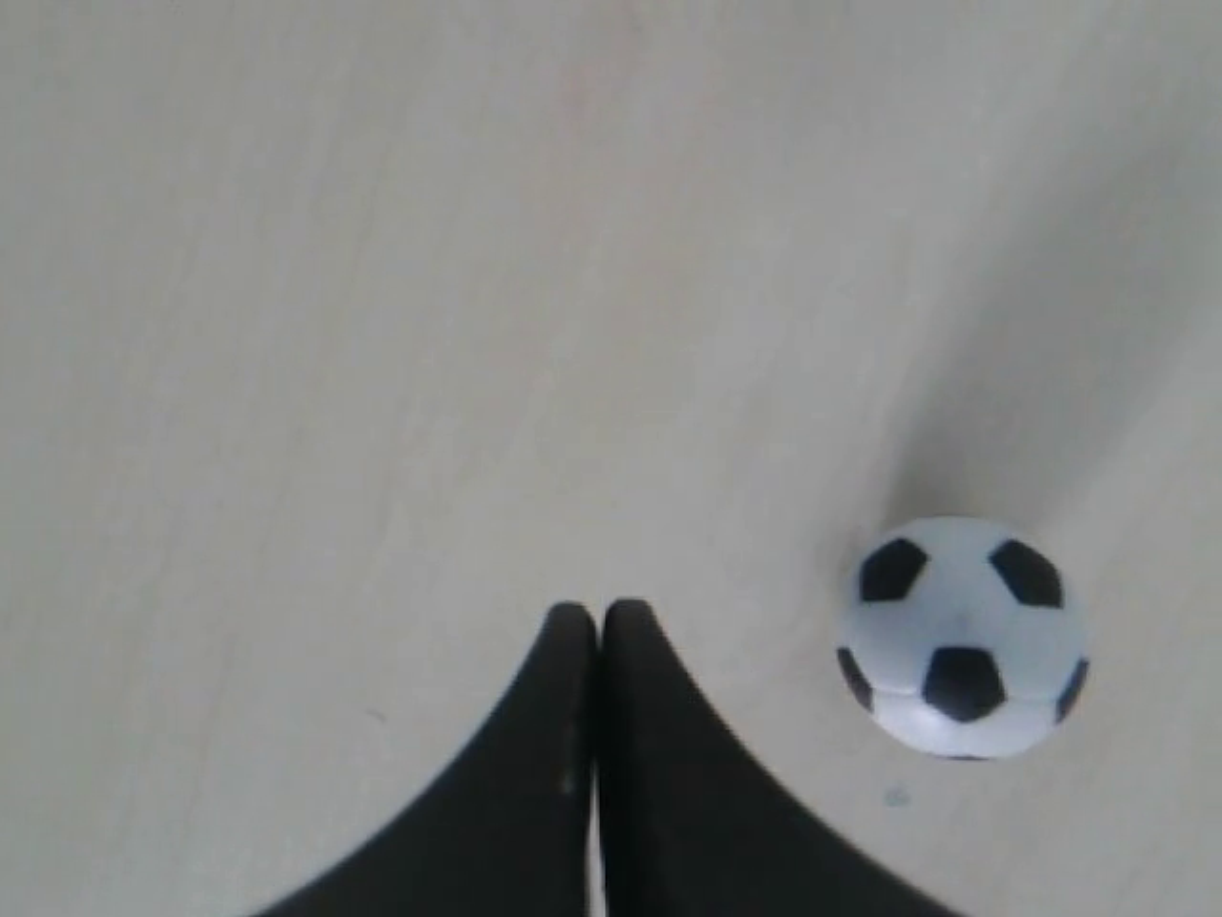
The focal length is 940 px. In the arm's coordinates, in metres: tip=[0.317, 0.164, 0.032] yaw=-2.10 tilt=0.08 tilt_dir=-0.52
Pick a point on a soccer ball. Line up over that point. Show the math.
Soccer ball: at (965, 637)
Spot straight below the gripper: (602, 550)
Offset right in the image ≈ 0.046 m
Offset up in the image ≈ 0.005 m (measured parallel to the ground, though from here the point appears below the landing spot)
Image right, in the arm's axes = (cos(yaw), sin(yaw)) = (cos(-2.10), sin(-2.10)) = (-0.505, -0.863)
Image up, in the arm's axes = (-sin(yaw), cos(yaw)) = (0.863, -0.505)
Move = offset right * image right + offset up * image up = 0.046 * (-0.505, -0.863) + 0.005 * (0.863, -0.505) = (-0.019, -0.042) m
Goal = tip + move = (0.317, 0.164) + (-0.019, -0.042) = (0.298, 0.122) m
Distance to move = sqrt((-0.019)^2 + (-0.042)^2) = 0.046 m
Lined up to begin with (within 0.02 m)? 0.046 >= 0.02, so no
